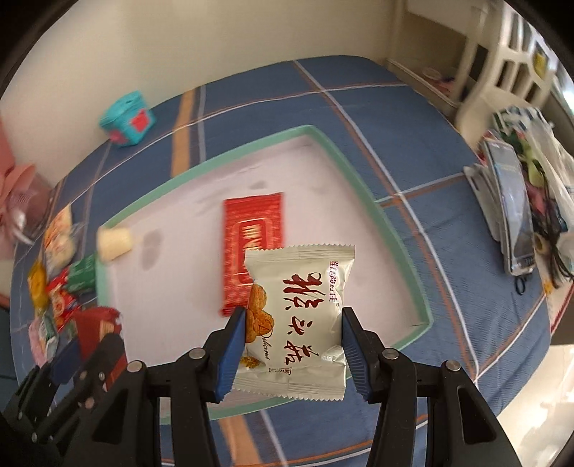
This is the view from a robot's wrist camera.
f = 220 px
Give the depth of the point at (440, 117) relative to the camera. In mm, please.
~254 millimetres
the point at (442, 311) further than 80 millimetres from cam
yes
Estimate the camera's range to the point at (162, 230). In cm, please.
~22 centimetres
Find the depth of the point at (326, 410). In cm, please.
~15 centimetres
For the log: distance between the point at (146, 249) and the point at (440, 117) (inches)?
~19 inches
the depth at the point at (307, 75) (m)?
~0.31 metres
